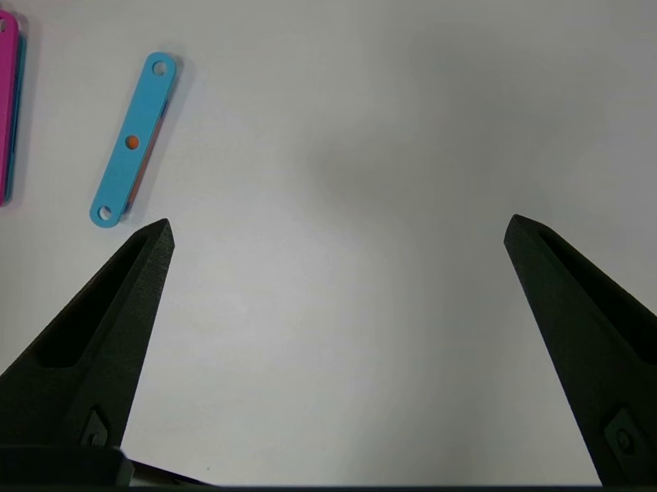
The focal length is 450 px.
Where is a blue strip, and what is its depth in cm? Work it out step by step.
Pixel: (151, 96)
Edge pixels: (102, 226), (167, 54)
Size in the image = √((167 - 102)² + (226 - 54)²) = 184 px
Physical size ≈ 11.9 cm
Depth = focal length × physical size / size in the image = 450 × 11.9 / 184 = 29.1 cm
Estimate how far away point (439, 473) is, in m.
0.313
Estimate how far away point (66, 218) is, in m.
0.309
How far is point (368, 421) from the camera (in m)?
0.312
